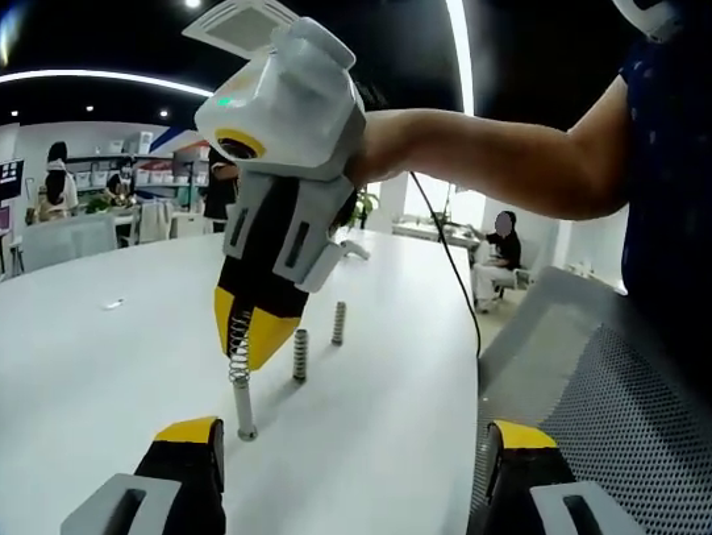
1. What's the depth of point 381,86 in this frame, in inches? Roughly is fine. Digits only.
140
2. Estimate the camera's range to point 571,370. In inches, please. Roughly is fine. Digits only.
7
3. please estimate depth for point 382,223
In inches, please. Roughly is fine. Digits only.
190
